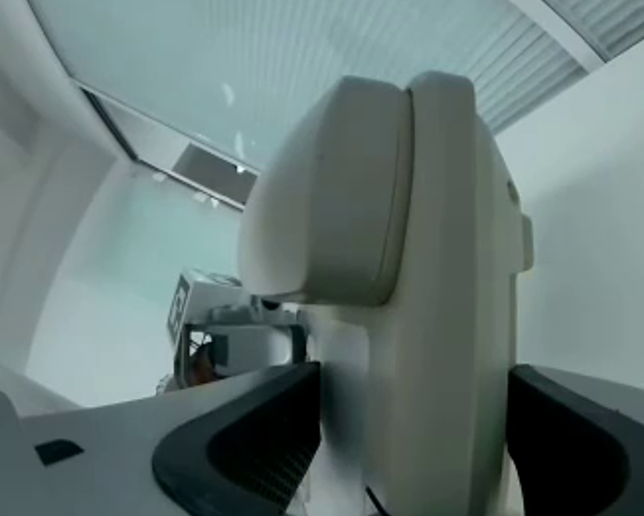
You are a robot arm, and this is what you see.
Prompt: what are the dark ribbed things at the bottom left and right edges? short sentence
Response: They're the gripper's black fingers.

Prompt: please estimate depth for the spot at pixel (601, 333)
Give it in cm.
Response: Estimated at 19.8 centimetres.

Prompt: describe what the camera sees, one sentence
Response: A tall off-white plastic device stands between two black gripper fingers in a white room, with a frosted, ribbed panel overhead and some equipment with a black-and-white marker in the background.

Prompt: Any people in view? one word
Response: No

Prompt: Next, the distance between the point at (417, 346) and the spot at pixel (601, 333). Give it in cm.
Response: Roughly 27.1 centimetres.

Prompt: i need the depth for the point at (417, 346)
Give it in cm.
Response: I'd estimate 6.7 centimetres.

